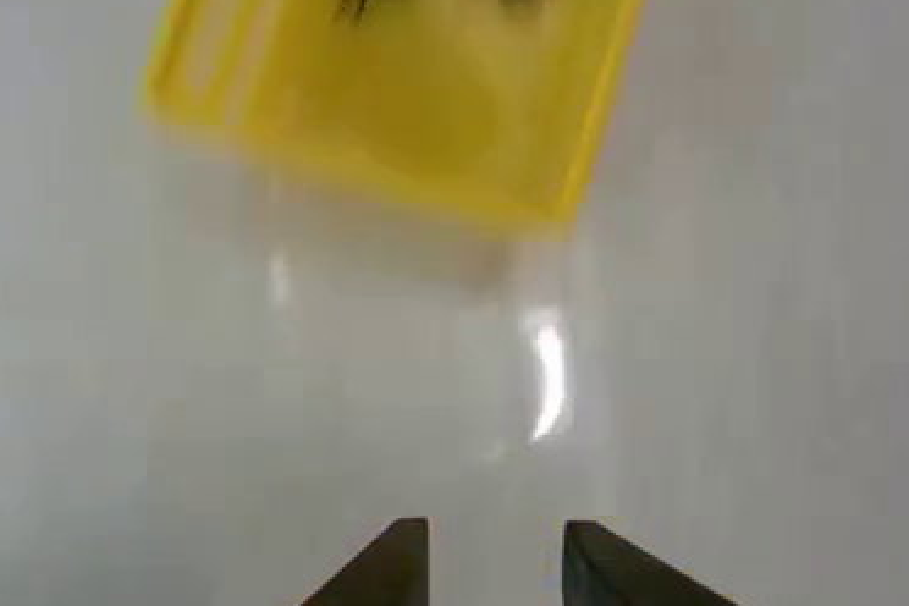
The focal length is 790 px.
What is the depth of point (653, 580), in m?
0.09
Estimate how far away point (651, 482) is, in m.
0.25
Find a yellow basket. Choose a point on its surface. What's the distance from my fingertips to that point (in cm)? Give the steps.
Where the fingertips would meet: at (500, 554), depth ≈ 11.0 cm
Yellow basket: at (428, 91), depth ≈ 25.0 cm
Ahead = object depth - fingertip depth = 25.0 - 11.0 = 14.0 cm
Right of the fingertips ≈ -1.0 cm
Down from the fingertips ≈ -12.2 cm
Distance = √(ahead² + right² + down²) = √(14.0² + (-1.0)² + (-12.2)²) = 18.6 cm
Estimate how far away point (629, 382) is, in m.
0.25
